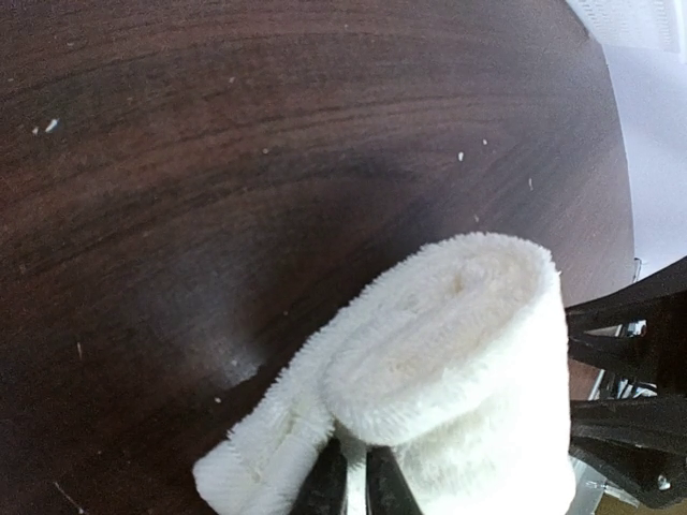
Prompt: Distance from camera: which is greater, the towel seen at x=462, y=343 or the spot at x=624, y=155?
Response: The farther one is the spot at x=624, y=155.

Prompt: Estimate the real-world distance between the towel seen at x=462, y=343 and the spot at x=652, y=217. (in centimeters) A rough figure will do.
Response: Estimated: 59 centimeters.

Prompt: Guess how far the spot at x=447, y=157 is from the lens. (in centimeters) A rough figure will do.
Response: That's 13 centimeters.

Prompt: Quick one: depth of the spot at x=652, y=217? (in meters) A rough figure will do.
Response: The spot at x=652, y=217 sits about 0.43 meters away.

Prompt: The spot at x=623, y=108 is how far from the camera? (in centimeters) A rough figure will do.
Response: Close to 38 centimeters.

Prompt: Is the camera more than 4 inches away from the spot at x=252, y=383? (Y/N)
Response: N

